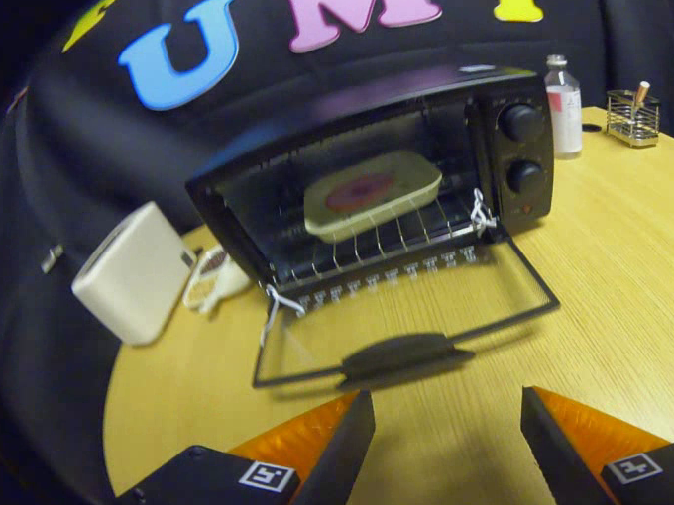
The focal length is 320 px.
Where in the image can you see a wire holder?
[632,117]

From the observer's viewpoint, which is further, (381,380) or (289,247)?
(289,247)

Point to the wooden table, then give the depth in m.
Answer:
(669,292), 0.170 m

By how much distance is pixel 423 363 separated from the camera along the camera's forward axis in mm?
221

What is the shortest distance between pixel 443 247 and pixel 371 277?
0.283 feet

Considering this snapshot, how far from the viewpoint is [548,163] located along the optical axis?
0.250 m

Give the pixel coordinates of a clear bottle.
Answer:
[563, 106]

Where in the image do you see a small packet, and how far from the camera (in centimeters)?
(213, 277), 49.9 centimeters

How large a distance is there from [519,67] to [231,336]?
902 mm

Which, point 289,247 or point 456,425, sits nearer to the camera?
point 456,425

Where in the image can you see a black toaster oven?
[510, 149]

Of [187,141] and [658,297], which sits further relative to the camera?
[187,141]

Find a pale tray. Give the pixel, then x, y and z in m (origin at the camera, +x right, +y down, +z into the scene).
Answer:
(372, 193), at (0.034, -0.070, 0.332)

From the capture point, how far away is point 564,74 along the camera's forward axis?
314 mm

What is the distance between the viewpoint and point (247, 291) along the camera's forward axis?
0.452 meters

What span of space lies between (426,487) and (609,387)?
15.7 cm

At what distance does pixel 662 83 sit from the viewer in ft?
1.435

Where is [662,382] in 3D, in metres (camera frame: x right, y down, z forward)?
(0.222, 0.111, 0.123)

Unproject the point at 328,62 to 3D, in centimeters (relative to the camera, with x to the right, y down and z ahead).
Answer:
(-5.8, -47.9, 61.2)

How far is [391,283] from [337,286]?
57 millimetres

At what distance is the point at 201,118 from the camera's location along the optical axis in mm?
662

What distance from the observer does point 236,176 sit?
0.274 m

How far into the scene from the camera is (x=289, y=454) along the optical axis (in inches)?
3.57
